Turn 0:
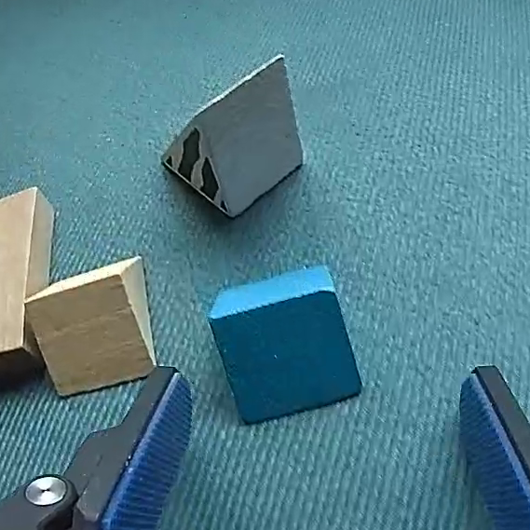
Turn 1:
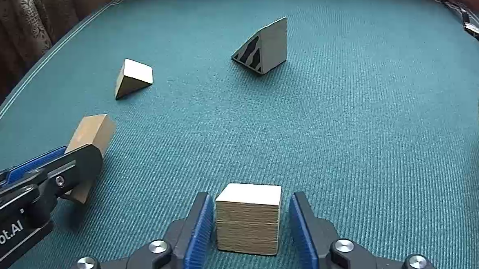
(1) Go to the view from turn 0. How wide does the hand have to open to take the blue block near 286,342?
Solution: About 1.2 inches.
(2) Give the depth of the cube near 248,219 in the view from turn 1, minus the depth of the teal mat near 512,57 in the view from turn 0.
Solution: -3.6 inches.
